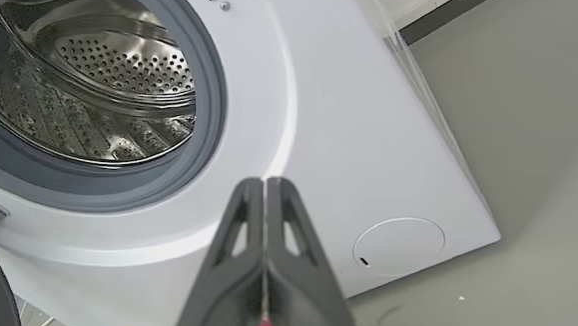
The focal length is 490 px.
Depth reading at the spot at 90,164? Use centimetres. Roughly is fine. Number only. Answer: 66
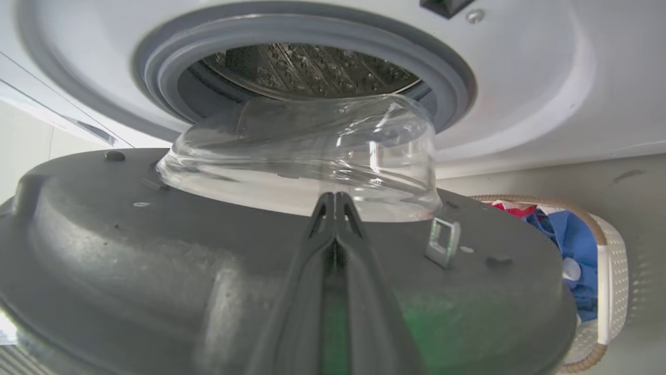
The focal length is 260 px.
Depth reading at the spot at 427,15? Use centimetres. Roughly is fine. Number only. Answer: 15
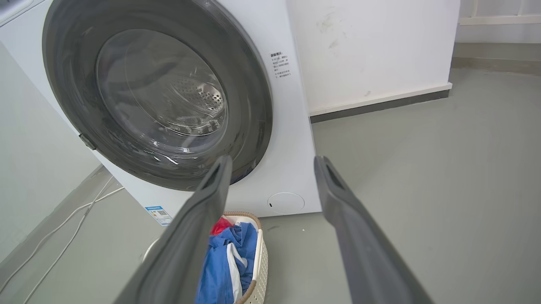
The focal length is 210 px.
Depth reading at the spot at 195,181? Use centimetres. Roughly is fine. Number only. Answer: 55
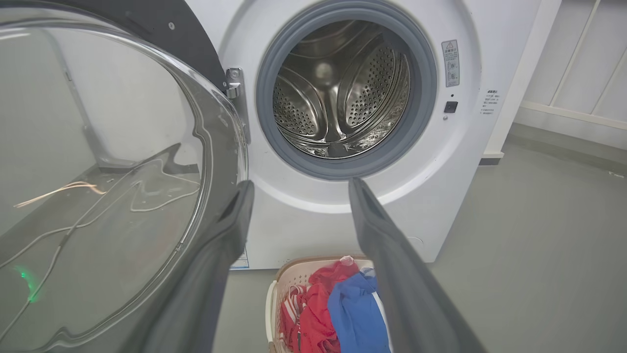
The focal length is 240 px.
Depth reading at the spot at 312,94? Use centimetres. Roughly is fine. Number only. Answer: 81
